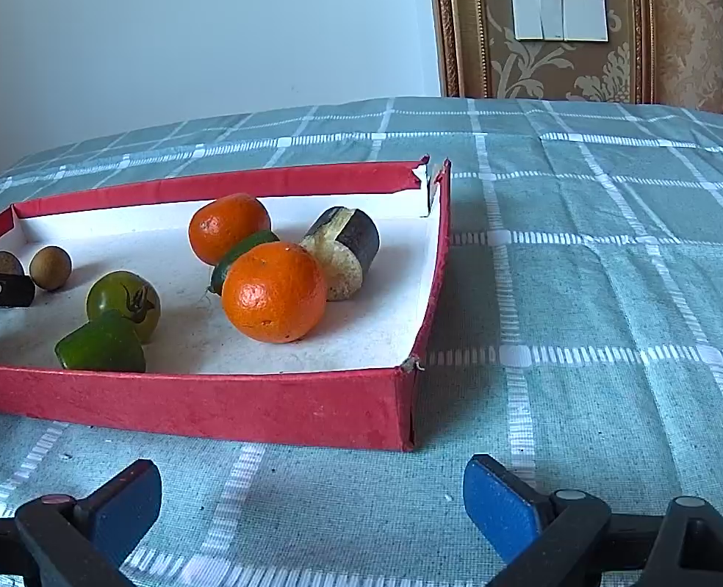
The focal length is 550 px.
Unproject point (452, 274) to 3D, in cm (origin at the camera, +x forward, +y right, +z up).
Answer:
(26.9, 4.5, 1.0)

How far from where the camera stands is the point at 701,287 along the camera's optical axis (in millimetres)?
242

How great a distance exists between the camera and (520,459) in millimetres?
165

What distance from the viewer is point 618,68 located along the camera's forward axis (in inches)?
32.55

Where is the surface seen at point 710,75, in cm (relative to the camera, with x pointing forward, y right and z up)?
(89.3, 71.5, 45.3)

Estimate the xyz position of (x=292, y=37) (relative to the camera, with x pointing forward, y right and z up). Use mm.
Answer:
(824, -105, 418)

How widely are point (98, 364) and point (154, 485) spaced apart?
3.68 inches

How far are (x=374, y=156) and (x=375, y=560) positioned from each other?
1.195 feet

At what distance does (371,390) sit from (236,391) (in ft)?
0.136

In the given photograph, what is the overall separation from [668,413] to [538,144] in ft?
1.055

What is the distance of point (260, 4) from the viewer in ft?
2.595

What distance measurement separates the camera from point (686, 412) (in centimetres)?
17.3

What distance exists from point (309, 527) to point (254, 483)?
1.02 inches

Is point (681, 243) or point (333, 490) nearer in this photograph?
point (333, 490)

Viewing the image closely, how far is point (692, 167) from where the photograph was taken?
0.390m

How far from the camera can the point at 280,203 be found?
332mm

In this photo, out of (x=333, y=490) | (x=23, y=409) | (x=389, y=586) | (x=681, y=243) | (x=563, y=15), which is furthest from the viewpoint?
(x=563, y=15)

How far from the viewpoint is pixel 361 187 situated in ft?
1.062

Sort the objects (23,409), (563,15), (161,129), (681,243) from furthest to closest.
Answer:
(563,15), (161,129), (681,243), (23,409)

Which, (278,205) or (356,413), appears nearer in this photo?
(356,413)

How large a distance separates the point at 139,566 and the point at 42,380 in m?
0.079

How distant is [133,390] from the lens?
0.559 ft
